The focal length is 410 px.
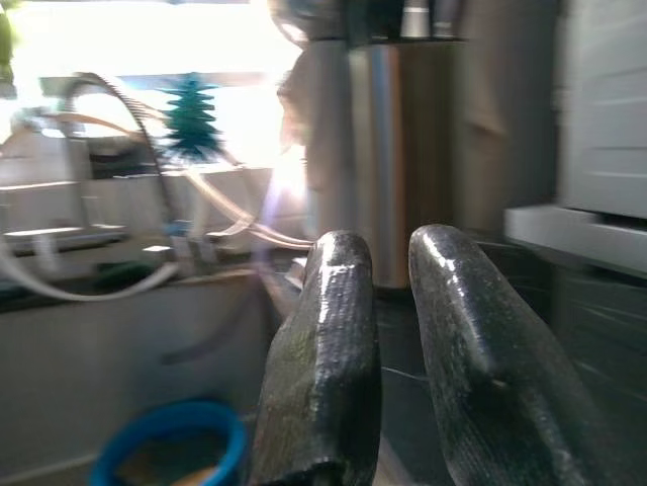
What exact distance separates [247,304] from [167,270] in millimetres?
109

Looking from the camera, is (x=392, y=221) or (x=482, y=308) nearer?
(x=482, y=308)

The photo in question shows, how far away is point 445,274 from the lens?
0.073 m

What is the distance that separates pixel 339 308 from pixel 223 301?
486 millimetres

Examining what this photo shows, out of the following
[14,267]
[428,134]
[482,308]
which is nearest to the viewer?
[482,308]

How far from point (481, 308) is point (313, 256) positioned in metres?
0.036

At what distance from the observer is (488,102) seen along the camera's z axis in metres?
0.476

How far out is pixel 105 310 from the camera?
1.589ft

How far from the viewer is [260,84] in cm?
54.4

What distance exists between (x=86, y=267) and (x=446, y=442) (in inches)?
20.72

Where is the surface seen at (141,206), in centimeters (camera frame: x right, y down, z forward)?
(-23.5, -4.0, 51.7)

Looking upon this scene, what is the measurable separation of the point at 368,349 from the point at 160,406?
1.787 ft

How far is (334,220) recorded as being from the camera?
465mm

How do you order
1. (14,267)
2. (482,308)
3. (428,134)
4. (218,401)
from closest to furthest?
(482,308) → (428,134) → (14,267) → (218,401)

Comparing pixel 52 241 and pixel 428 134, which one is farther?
pixel 52 241

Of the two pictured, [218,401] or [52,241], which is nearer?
[52,241]

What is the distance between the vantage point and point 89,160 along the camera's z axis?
19.62 inches

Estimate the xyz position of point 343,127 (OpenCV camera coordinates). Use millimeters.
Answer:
(21, -120, 438)

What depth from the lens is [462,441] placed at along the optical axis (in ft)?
0.197

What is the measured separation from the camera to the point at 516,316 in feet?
0.204

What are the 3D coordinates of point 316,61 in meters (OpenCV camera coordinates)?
(-0.007, -0.187, 0.427)

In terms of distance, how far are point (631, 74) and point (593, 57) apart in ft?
0.156

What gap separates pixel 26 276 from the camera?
1.459 feet
